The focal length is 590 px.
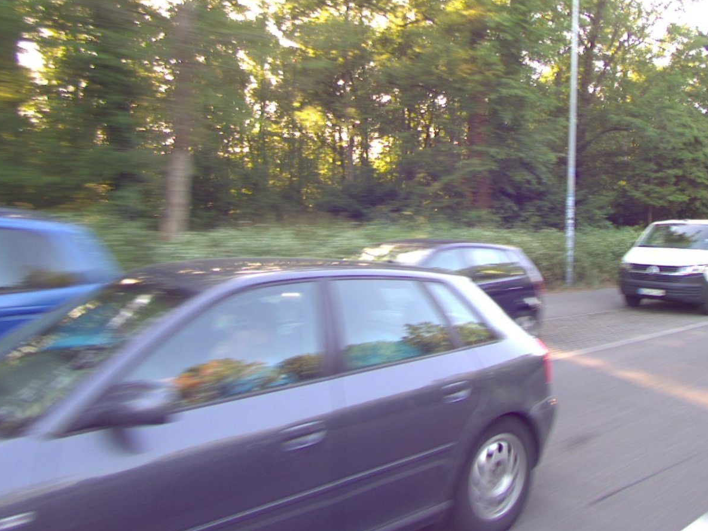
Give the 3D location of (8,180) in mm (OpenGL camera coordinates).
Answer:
(-6099, 1478, -10965)

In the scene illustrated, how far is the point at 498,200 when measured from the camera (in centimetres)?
1862

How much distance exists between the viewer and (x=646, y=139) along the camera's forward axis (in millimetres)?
20478

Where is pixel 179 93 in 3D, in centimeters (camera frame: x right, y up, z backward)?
(-293, 282, -1019)

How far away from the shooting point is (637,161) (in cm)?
2437

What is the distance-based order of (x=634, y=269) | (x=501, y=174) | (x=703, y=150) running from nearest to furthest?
(x=634, y=269)
(x=501, y=174)
(x=703, y=150)

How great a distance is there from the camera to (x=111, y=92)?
1202cm

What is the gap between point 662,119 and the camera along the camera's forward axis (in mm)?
21863

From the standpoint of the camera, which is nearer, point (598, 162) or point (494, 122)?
point (494, 122)

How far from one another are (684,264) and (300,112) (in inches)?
667

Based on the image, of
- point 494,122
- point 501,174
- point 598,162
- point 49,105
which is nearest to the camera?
point 49,105

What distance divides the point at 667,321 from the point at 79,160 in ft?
37.3

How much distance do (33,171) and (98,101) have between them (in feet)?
5.86

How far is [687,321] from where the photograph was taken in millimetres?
10470

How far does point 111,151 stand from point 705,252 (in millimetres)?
12489

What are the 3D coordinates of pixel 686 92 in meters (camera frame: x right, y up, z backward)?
(13.54, 6.77, -22.93)

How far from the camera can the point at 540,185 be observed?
19662mm

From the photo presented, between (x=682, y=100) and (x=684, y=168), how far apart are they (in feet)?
14.7

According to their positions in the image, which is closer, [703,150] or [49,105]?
[49,105]

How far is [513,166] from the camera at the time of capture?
17655 millimetres

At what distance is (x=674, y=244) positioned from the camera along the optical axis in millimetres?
12119

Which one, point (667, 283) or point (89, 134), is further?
point (89, 134)

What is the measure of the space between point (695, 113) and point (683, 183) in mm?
3339
